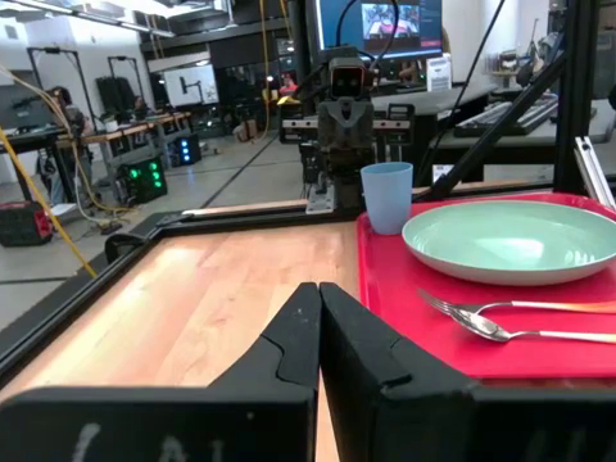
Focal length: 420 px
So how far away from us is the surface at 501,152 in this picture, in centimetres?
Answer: I'd estimate 95.1 cm.
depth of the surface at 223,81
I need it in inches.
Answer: I'd say 212.5 in.
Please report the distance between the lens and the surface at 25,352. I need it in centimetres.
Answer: About 43.5 cm.
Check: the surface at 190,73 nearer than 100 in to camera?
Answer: no
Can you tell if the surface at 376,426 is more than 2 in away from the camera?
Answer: yes
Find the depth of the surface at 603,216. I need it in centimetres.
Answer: Its depth is about 54.6 cm.
